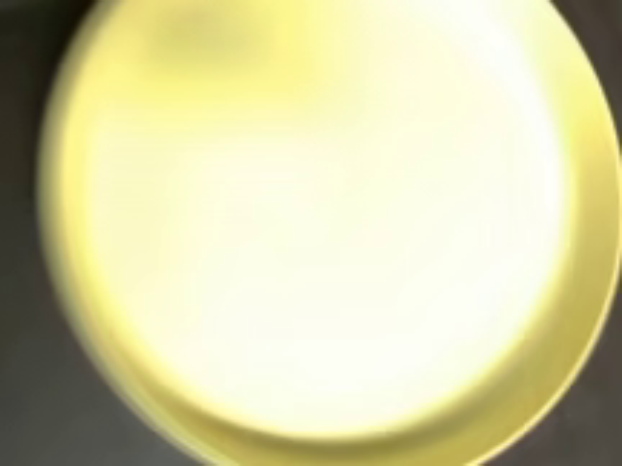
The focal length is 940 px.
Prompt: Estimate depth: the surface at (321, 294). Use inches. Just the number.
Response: 11.6

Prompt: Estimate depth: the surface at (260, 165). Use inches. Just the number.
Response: 11.4

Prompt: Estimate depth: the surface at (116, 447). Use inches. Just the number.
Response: 11.0

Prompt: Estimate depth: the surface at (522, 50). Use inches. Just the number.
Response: 12.4

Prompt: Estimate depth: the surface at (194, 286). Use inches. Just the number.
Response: 11.0

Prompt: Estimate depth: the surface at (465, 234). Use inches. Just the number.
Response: 12.3

